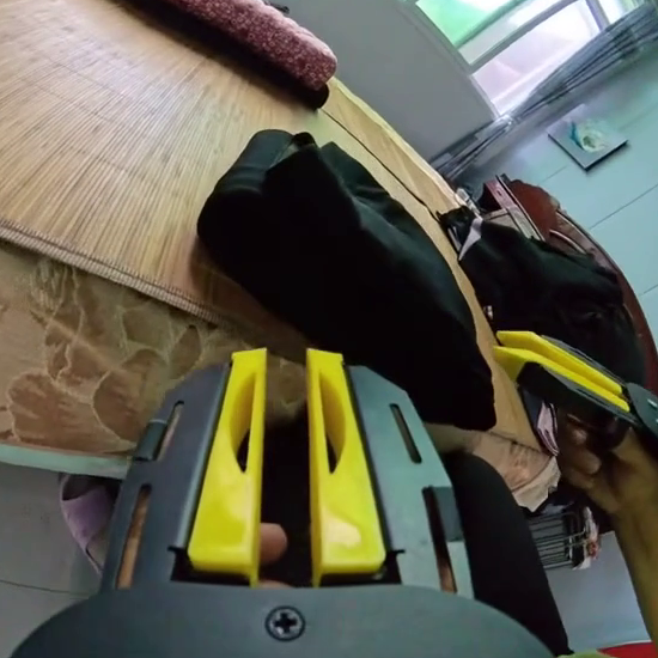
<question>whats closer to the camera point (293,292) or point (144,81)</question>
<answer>point (293,292)</answer>
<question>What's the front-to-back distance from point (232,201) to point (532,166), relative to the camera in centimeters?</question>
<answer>~232.8cm</answer>
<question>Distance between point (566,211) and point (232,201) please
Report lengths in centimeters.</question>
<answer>~291.1cm</answer>
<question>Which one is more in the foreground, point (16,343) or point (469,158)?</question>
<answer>point (16,343)</answer>
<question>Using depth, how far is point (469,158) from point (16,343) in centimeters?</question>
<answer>~336.2cm</answer>
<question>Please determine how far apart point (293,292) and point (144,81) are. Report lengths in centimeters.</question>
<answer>~38.7cm</answer>
